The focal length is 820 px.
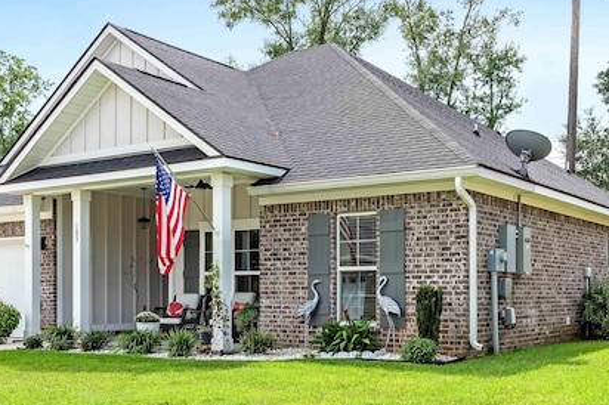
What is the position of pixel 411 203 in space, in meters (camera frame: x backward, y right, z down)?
(-12.60, 1.63, 0.01)

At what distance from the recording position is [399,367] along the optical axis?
1102cm

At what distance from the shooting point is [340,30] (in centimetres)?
3183

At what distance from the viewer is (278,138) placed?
15.1 metres

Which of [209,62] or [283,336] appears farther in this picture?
[209,62]

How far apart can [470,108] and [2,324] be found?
21.9 meters

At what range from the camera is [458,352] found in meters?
12.2

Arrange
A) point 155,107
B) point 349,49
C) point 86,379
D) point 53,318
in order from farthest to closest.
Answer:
point 349,49
point 53,318
point 155,107
point 86,379

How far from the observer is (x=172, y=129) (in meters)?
14.1

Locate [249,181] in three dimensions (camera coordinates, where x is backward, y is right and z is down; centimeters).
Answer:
(-1394, -95, -37)

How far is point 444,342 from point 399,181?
2.46 metres

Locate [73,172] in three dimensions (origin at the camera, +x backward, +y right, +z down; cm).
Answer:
(-1487, -427, -56)

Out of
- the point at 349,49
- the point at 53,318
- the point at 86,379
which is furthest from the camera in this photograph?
the point at 349,49

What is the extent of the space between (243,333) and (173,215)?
113 inches

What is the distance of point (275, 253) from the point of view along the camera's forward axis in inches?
545

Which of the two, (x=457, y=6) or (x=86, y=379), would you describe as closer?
(x=86, y=379)

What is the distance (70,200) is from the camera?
55.8ft

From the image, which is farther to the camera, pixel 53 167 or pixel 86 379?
pixel 53 167

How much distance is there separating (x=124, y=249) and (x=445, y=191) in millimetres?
8672

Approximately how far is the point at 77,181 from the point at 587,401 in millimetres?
9557

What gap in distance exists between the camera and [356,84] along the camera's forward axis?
52.4ft

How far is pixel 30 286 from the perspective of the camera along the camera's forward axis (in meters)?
15.9

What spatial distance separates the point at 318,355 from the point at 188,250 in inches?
212
